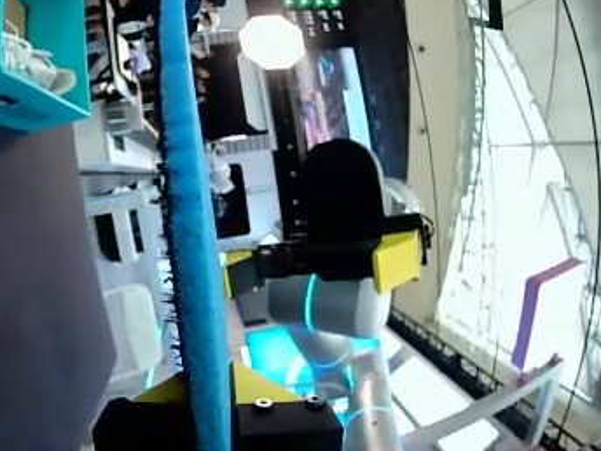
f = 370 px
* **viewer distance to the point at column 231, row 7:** 5.96 metres
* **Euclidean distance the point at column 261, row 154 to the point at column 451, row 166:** 3.42 metres
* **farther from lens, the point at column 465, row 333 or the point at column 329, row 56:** The point at column 329, row 56
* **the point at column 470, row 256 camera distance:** 5.21 metres
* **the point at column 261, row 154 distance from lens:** 6.77 metres
